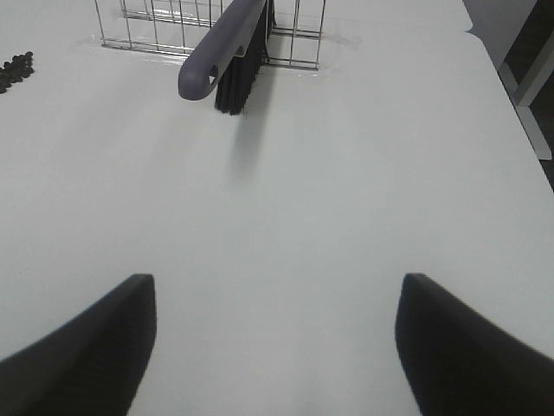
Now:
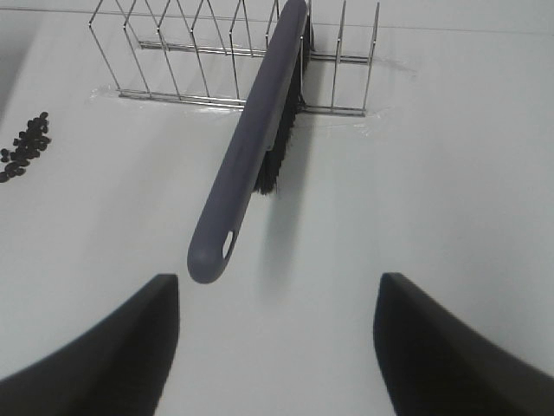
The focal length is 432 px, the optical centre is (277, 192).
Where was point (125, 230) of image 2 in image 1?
[102, 135]
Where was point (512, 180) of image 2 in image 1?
[438, 113]
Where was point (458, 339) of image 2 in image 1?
on the gripper
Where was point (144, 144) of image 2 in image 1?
[123, 78]
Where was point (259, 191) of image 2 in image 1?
[228, 112]
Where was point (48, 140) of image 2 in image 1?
[32, 71]
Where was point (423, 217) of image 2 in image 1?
[369, 133]
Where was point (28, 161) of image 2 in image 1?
[11, 84]
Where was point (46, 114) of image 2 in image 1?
[31, 54]
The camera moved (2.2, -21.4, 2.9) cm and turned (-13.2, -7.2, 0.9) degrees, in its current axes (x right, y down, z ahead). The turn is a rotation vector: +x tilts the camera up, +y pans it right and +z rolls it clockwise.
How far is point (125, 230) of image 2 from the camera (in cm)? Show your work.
Same point in image 1: (102, 135)
Lens distortion: small
Corrected for the turn = (102, 135) rotated by (13.2, 7.2, -0.9) degrees = (153, 36)
Disparity in y = 36 − 230 = -194 px
Pixels from centre = 36 − 192 = -156 px
Depth = (focal length × move down − pixels from centre × move ahead) / disparity = (432 × (-21.4) − (-156) × 2.9) / (-194) = (-9244.8 − (-452.4)) / (-194) = -8792.4 / (-194) = 45.3 cm
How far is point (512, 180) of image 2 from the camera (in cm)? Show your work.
Same point in image 1: (438, 113)
Lens distortion: small
Corrected for the turn = (438, 113) rotated by (13.2, 7.2, -0.9) degrees = (517, -8)
Disparity in y = -8 − 180 = -188 px
Pixels from centre = -8 − 192 = -200 px
Depth = (focal length × move down − pixels from centre × move ahead) / disparity = (432 × (-21.4) − (-200) × 2.9) / (-188) = (-9244.8 − (-580)) / (-188) = -8664.8 / (-188) = 46.1 cm
